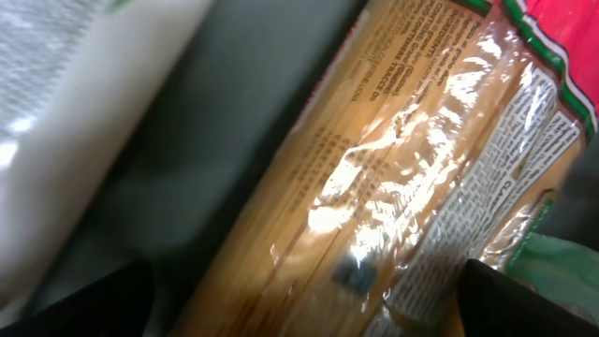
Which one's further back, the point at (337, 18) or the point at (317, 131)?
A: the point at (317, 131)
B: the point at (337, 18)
B
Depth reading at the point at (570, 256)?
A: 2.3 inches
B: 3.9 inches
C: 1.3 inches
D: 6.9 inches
B
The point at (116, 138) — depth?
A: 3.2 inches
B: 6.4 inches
A
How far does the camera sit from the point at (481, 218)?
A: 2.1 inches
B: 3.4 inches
B
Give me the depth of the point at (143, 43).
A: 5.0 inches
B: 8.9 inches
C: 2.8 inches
C
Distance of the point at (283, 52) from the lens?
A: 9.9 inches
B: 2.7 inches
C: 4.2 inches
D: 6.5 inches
C
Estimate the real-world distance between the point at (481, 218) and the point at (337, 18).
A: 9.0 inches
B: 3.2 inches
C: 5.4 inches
B
